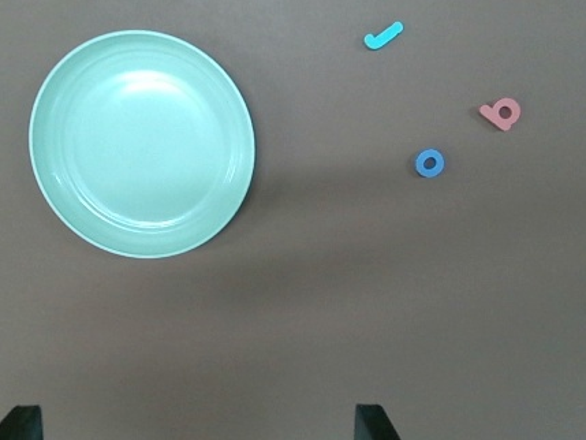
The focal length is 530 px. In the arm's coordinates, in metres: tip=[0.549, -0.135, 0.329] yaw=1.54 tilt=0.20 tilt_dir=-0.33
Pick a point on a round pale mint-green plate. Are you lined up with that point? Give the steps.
Round pale mint-green plate: at (142, 131)
Going straight down, the gripper lands at: (242, 190)
Error right in the image ≈ -0.091 m
Error up in the image ≈ 0.049 m
Image right, in the arm's axes = (cos(yaw), sin(yaw)) = (cos(1.54), sin(1.54)) = (0.031, 1.000)
Image up, in the arm's axes = (-sin(yaw), cos(yaw)) = (-1.000, 0.031)
Move = error right * image right + error up * image up = -0.091 * (0.031, 1.000) + 0.049 * (-1.000, 0.031) = (-0.052, -0.089) m
New position = tip + move = (0.549, -0.135) + (-0.052, -0.089) = (0.497, -0.224) m
Distance to move = sqrt((-0.052)^2 + (-0.089)^2) = 0.103 m
Lined up (within 0.02 m)? 0.103 >= 0.02, so no
